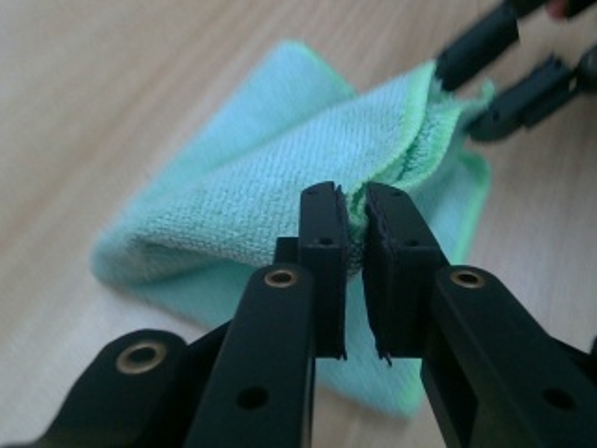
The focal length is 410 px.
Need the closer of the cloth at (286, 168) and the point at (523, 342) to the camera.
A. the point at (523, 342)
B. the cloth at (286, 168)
A. the point at (523, 342)
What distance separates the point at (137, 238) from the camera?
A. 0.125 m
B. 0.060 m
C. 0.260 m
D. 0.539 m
A. 0.125 m
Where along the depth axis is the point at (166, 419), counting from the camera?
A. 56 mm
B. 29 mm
A. 56 mm
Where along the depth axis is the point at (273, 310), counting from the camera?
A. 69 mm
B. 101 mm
A. 69 mm
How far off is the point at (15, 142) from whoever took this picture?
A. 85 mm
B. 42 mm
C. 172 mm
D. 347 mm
C. 172 mm
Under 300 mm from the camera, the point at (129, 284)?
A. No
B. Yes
B. Yes
